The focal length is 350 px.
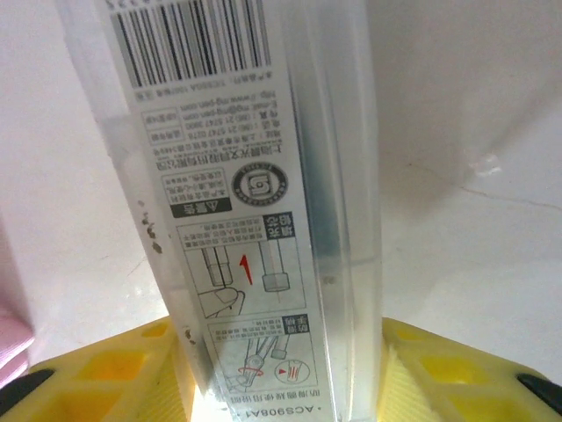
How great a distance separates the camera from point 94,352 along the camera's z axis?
0.071 meters

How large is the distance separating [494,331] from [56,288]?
0.496 ft

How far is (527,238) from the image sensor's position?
0.087 meters

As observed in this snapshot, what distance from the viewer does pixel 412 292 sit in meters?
0.102

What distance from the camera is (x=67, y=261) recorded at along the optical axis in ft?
0.393

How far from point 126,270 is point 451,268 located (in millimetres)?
103

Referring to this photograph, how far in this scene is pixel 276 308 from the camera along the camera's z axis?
0.070 m

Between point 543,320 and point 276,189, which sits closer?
point 276,189

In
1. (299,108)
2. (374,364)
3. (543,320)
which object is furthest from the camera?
(543,320)

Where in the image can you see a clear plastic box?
(238,176)

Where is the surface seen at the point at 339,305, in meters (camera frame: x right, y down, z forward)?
(0.012, 0.020, 0.072)

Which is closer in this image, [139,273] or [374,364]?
[374,364]

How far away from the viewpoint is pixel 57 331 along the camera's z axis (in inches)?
5.54

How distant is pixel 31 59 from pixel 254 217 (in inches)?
2.92

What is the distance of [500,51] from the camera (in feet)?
0.229

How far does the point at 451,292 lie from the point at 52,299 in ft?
0.463

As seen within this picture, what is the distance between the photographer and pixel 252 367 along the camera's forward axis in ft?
0.250

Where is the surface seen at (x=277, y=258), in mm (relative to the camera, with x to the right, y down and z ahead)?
(0, 9, 66)
